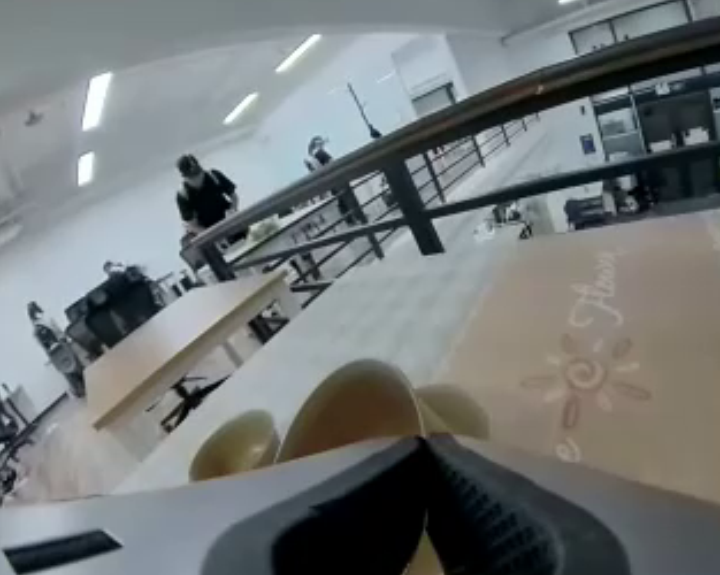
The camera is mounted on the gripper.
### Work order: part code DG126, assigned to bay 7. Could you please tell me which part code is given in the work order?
DG126

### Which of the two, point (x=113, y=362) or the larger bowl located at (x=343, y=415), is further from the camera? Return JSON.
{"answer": "point (x=113, y=362)"}

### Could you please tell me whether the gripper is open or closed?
The gripper looks closed, with the tips of its two dark fingers meeting.

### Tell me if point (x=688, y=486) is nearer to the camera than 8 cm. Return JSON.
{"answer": false}

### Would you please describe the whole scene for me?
This is a tilted view of a bright indoor workspace with white walls and ceiling lights. Some yellowish bowls sit on a pale surface just beyond the dark gripper, next to a tan area with a sun-like design. Farther back there are dark metal railings, a wooden-topped table, shelves and a person dressed in black.

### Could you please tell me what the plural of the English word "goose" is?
Geese

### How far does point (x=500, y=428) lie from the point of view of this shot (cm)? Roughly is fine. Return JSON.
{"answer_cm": 27}

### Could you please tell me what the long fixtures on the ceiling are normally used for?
They are lights, normally used to illuminate the room.

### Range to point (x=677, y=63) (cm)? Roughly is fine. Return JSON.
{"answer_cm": 36}

